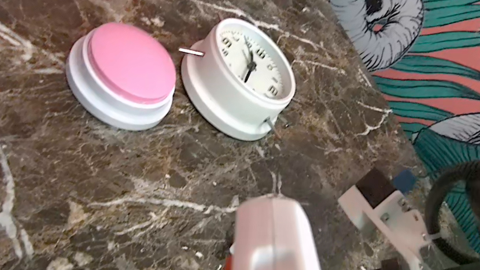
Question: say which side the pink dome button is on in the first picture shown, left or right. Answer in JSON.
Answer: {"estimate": "left"}

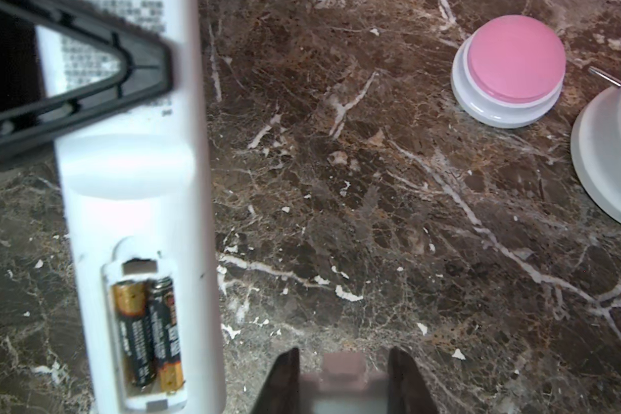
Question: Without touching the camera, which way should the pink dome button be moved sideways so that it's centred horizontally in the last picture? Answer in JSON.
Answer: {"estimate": "left"}

